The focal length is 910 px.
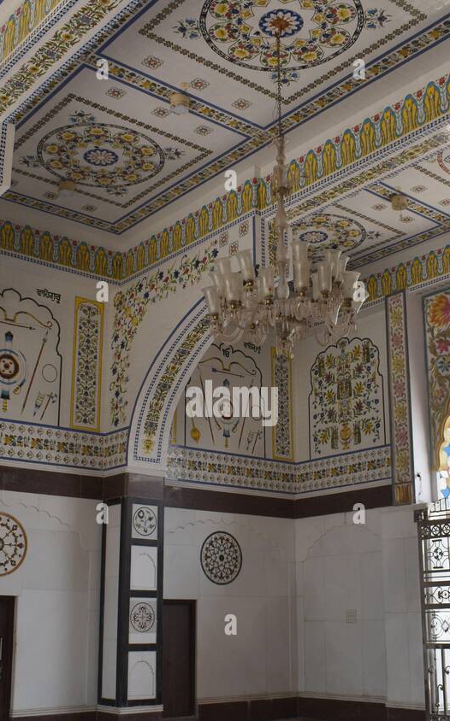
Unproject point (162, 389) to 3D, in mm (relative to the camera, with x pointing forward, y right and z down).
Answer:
(8186, -559, 270)

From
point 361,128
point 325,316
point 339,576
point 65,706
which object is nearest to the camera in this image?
point 325,316

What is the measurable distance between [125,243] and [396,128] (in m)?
3.32

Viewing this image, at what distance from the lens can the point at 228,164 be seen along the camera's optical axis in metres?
7.22

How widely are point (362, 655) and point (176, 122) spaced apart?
5.29m

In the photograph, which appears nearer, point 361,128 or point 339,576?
point 361,128

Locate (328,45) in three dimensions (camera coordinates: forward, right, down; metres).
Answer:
(5.83, 0.65, -1.95)

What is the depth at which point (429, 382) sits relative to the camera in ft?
27.8

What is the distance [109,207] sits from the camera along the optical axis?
8023mm

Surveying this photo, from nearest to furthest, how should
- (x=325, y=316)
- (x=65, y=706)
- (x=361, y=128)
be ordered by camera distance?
(x=325, y=316)
(x=361, y=128)
(x=65, y=706)

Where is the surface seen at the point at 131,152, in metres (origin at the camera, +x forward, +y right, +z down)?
(7.07, -0.71, -1.58)

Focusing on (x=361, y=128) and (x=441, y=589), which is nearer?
(x=361, y=128)

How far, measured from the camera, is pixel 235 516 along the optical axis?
9389 mm

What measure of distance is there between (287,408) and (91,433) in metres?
2.54

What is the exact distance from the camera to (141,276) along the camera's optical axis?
854 centimetres

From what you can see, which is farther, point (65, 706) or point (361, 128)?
point (65, 706)

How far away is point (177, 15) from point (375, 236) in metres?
3.27

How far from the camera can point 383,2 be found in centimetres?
544

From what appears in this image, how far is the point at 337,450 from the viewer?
9398 millimetres

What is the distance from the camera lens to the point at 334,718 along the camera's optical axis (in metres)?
8.85

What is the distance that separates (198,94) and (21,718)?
516cm

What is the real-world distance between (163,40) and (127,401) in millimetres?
3473

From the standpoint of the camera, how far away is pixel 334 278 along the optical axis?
5.19 m
